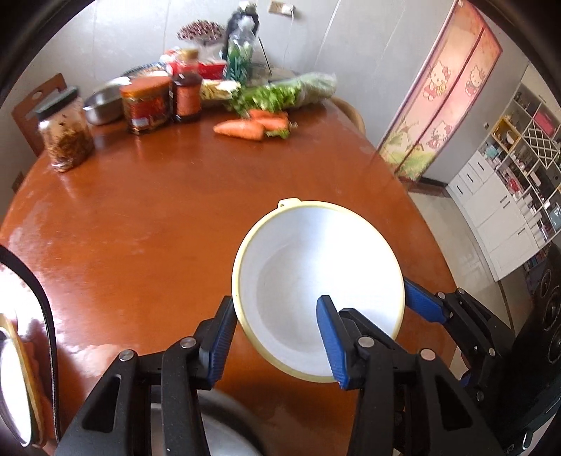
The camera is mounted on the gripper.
Straight-line distance, the brown round table @ (140, 218) to the sauce bottle @ (185, 98) in mm? Roughly is fine. Reply in plain English.
It's about 247 mm.

Check if the spot at pixel (375, 94) is closer to camera than the sauce bottle @ (185, 98).
No.

Depth estimate for the white bowl @ (315, 263), please. Use mm. Roughly is fine. Reply in plain English.
Looks like 164 mm.

